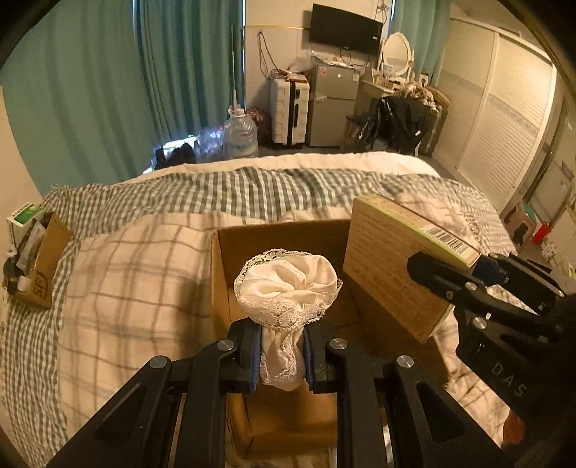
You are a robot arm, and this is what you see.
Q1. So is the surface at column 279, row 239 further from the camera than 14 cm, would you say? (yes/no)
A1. yes

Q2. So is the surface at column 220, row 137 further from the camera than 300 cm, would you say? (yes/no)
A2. no

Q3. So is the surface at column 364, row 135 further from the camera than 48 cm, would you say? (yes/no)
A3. yes

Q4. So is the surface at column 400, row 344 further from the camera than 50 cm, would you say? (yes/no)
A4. no

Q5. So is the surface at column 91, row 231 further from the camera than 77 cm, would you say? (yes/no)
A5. no

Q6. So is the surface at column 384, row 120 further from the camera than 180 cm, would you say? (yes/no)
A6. no

